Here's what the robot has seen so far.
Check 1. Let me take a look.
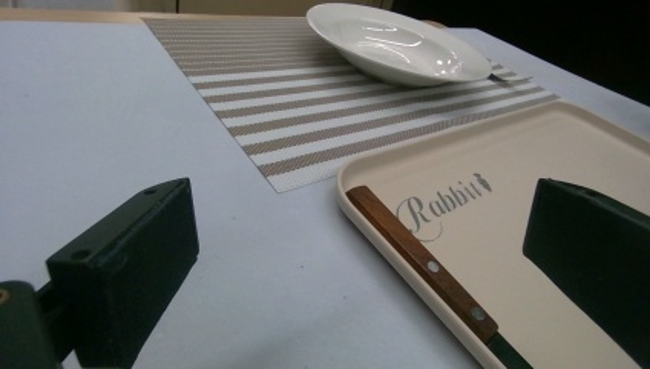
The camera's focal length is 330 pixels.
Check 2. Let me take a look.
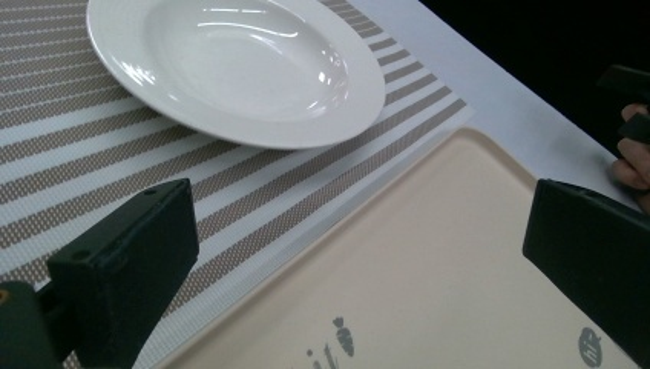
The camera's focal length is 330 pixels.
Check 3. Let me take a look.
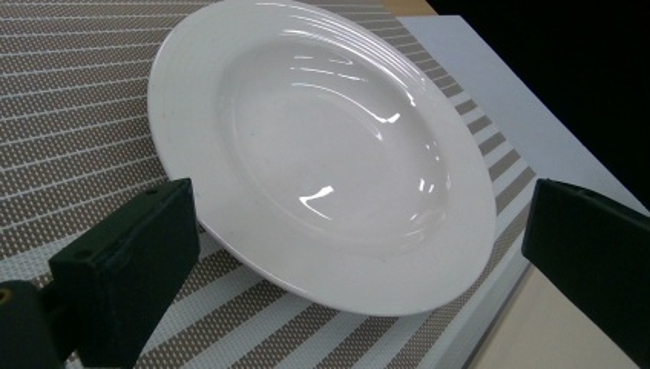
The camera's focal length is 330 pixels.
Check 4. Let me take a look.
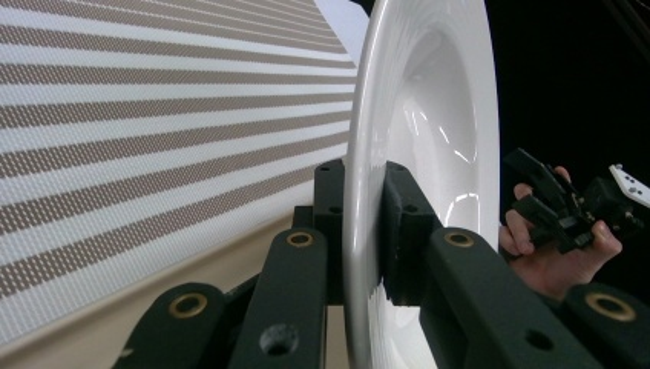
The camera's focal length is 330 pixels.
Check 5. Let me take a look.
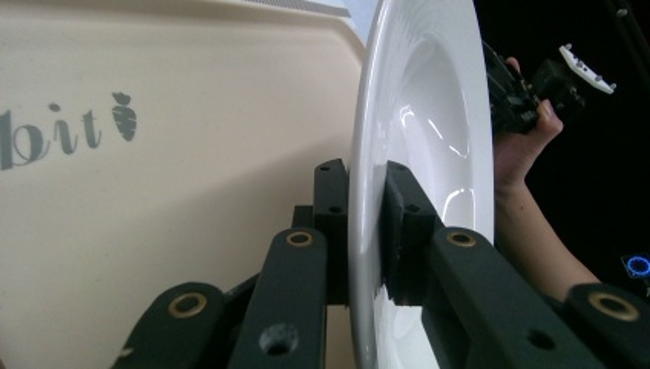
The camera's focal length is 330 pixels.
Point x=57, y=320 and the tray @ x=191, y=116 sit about 0.091 metres from each other.
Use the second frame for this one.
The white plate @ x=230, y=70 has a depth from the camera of 0.265 metres.
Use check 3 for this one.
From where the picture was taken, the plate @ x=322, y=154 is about 0.215 metres away.
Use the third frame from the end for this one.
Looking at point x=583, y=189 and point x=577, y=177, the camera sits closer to point x=583, y=189.
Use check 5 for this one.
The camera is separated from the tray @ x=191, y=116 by 0.150 metres.
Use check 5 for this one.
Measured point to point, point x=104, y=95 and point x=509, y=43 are 1.133 metres apart.
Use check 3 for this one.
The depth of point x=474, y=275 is 0.173 metres.
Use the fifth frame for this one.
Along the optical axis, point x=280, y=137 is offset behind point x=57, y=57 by 0.079 metres.
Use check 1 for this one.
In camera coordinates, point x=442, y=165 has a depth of 0.253 metres.
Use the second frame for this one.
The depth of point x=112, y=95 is 0.216 metres.
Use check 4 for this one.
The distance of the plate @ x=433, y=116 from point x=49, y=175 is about 0.190 metres.
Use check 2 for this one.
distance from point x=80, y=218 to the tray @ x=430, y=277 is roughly 0.206 metres
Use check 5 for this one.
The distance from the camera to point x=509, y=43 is 0.982 metres.
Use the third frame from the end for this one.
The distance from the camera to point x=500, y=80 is 0.428 metres.
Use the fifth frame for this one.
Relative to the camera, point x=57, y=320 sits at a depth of 0.091 metres.
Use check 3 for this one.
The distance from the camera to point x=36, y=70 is 0.164 metres.
